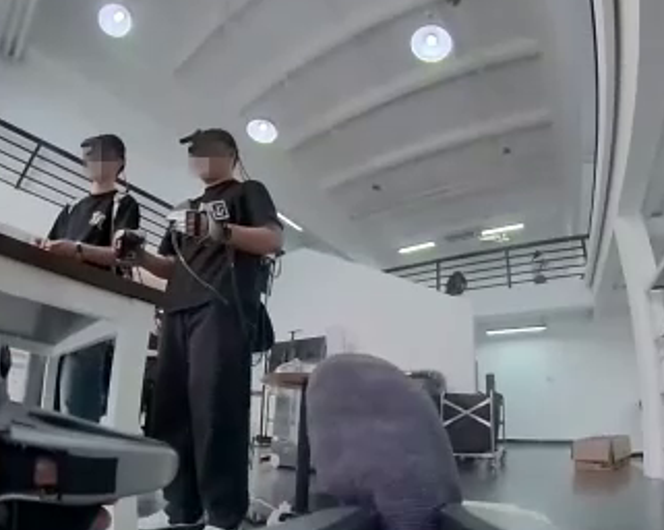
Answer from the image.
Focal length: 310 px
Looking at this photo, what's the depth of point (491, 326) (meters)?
5.498
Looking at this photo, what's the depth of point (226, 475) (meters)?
0.976
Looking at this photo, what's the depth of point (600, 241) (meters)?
2.969
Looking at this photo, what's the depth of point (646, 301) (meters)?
1.745
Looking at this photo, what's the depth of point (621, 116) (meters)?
1.666
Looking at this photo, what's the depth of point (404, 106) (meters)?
5.821
